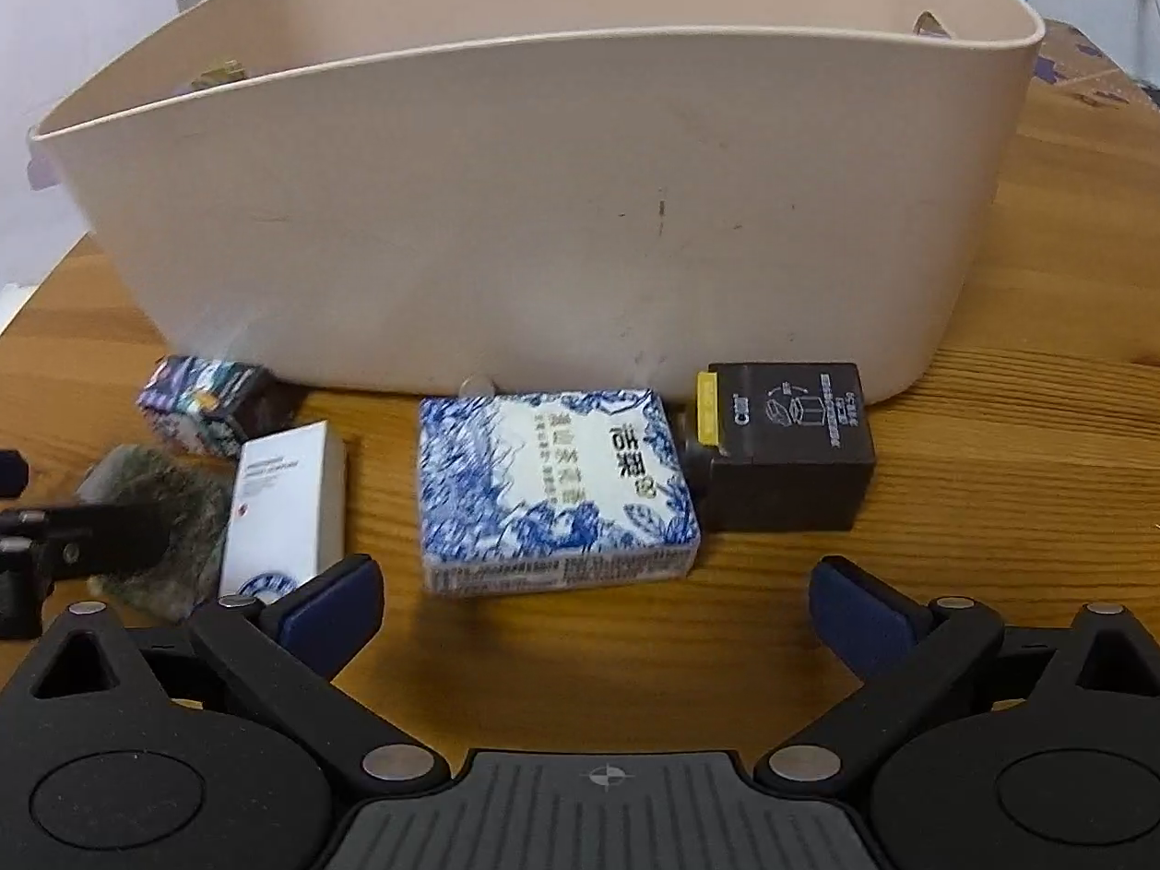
**On screen, must the black box at pixel (782,448) move down or up to reach the large beige tub at pixel (538,181)?**
up

**Does the blue-and-white box at pixel (555,483) measure over 12 cm across?**
no

**Which direction, right or left, would a robot push the blue-and-white box at pixel (555,483) to get it to the cartoon-print box at pixel (206,396)?**
left

**Taking the cartoon-print box at pixel (206,396) as the reference point, is the large beige tub at pixel (538,181) to the right or to the left in the picture?**
right

**To end up at the white carton at pixel (283,508), should the blue-and-white box at pixel (555,483) be nudged left or right?**
left

